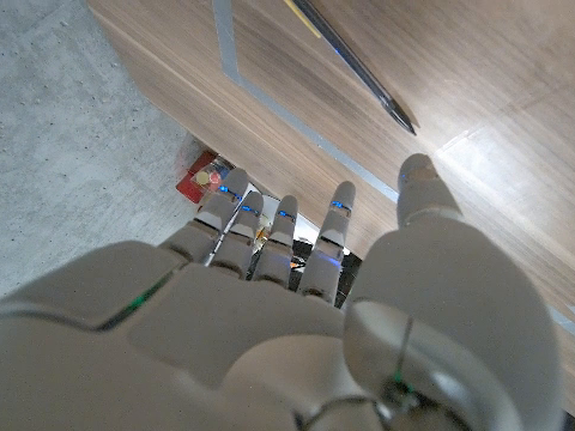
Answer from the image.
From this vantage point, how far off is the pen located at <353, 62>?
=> About 17.9 cm
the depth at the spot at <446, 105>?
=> About 16.3 cm
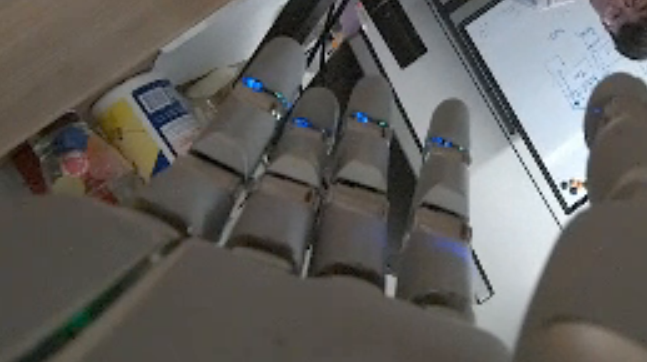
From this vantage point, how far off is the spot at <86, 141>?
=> About 80.6 cm
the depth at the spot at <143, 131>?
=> About 83.8 cm
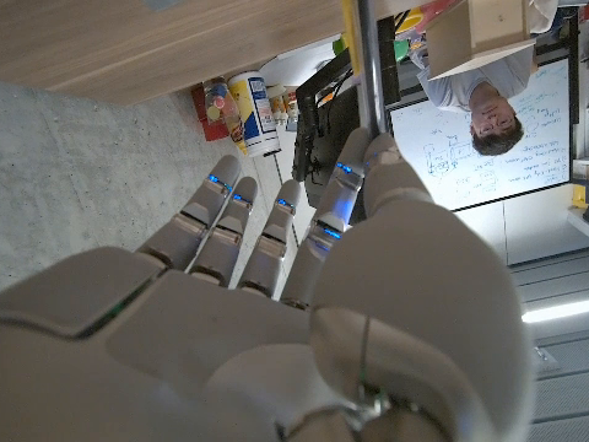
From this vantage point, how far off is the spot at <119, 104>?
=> About 52.2 cm
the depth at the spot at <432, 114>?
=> About 187.1 cm
